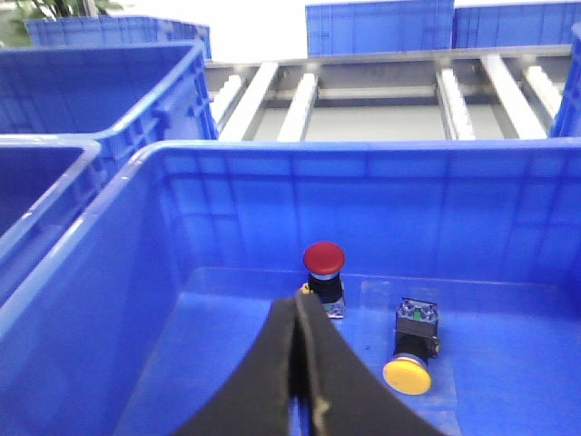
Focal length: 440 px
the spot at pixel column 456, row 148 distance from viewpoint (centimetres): 36.4
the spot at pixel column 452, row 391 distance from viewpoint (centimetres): 36.1
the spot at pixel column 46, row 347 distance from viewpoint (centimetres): 27.8
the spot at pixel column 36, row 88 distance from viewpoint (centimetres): 75.3
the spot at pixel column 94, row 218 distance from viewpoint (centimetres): 32.8
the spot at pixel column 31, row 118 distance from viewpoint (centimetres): 78.9
